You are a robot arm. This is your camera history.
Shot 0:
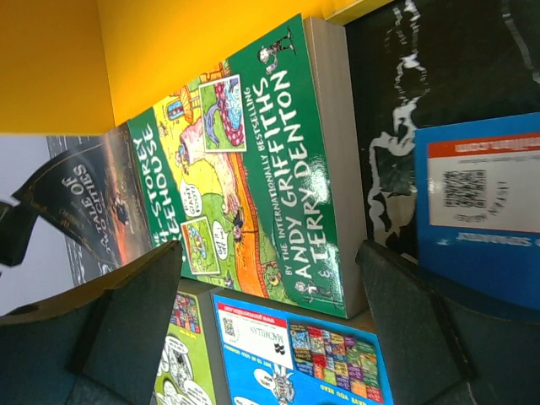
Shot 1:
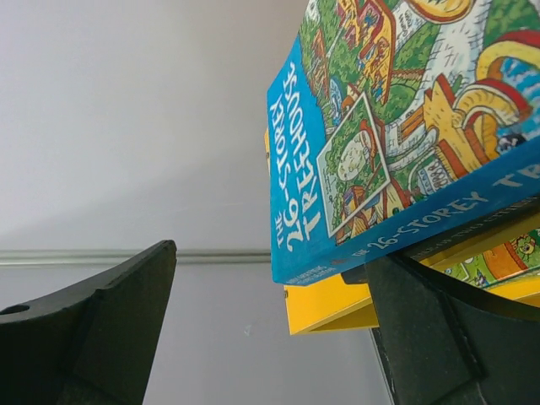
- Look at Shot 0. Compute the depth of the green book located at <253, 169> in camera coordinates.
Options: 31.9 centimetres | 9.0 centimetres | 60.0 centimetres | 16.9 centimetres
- 16.9 centimetres
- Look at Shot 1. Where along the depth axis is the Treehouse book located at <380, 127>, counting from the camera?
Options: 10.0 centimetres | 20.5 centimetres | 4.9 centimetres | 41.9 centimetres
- 10.0 centimetres
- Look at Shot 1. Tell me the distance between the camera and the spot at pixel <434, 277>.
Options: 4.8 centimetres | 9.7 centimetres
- 9.7 centimetres
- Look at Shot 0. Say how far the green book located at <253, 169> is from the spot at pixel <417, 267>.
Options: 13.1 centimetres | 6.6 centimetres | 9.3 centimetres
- 9.3 centimetres
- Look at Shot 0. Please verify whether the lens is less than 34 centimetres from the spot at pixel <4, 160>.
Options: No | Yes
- No
